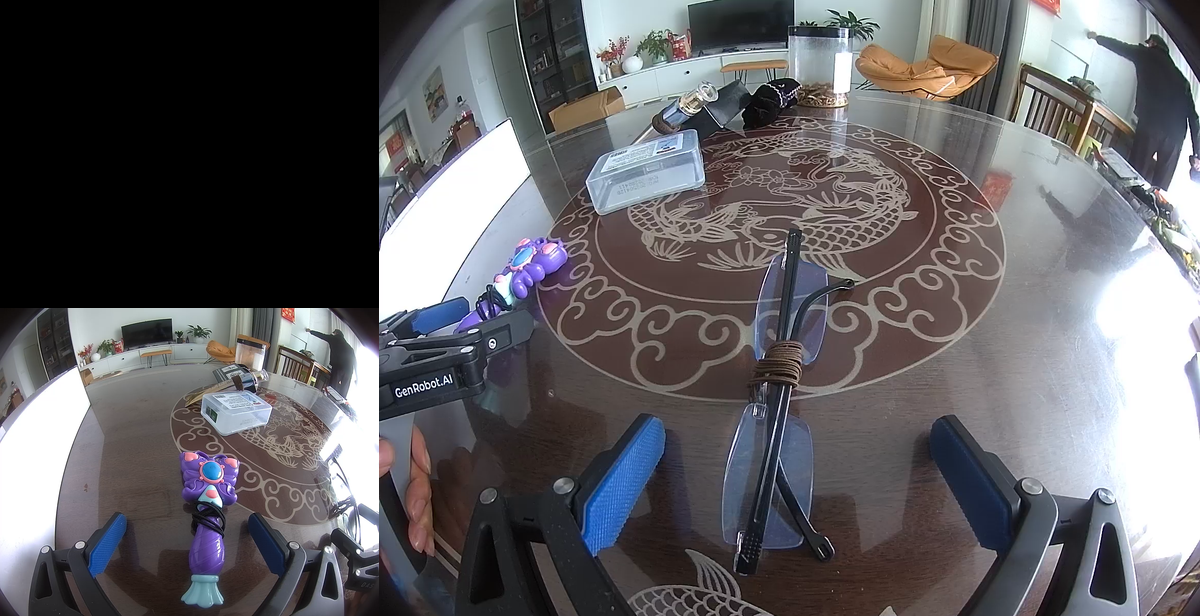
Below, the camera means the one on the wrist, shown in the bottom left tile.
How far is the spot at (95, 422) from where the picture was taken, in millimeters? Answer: Roughly 201 mm from the viewpoint.
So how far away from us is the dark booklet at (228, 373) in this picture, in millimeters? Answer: Close to 213 mm.
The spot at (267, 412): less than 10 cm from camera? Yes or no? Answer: No.
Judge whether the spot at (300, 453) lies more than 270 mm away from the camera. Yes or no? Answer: No.
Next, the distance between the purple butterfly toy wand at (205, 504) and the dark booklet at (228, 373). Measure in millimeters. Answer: Just about 244 mm.
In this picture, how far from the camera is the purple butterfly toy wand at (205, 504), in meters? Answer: About 0.094 m.
